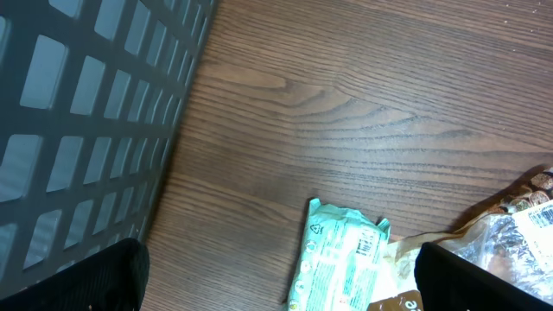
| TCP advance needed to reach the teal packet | 126 millimeters |
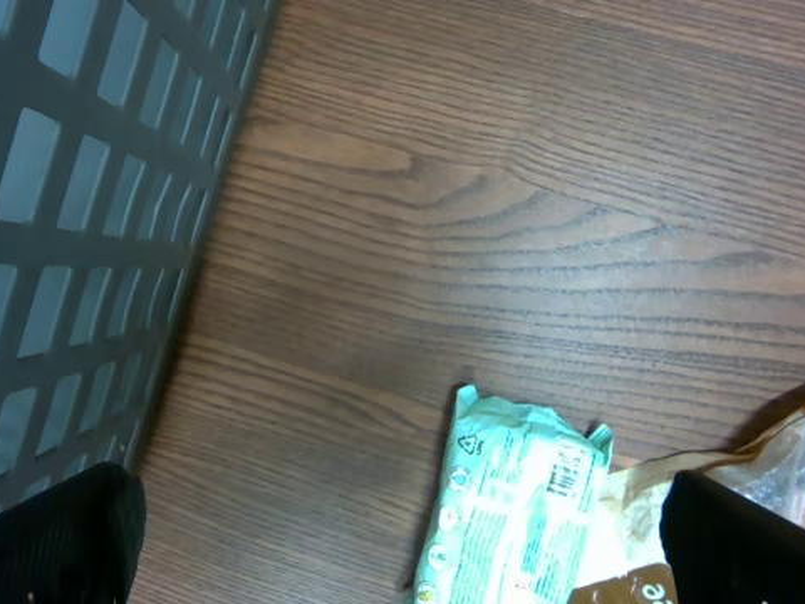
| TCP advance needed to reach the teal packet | 126 millimeters |
